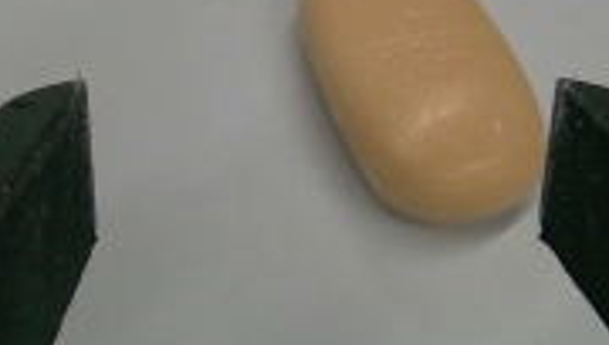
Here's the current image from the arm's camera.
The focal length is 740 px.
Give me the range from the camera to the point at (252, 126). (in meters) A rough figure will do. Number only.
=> 0.21
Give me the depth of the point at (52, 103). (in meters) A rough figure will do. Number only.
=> 0.09
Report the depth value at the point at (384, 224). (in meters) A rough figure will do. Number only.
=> 0.21
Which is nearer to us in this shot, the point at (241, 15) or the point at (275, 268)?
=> point at (275, 268)
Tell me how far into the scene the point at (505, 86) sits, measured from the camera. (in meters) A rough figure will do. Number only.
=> 0.21
